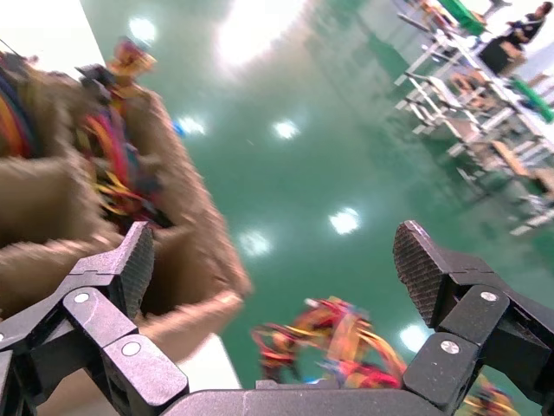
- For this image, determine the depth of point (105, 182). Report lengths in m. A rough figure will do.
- about 0.38 metres
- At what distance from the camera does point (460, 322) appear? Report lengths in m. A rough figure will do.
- about 0.09 metres
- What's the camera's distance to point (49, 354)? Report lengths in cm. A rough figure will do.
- about 9 centimetres
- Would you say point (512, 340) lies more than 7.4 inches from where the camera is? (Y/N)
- N
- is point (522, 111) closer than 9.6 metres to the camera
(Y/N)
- Y
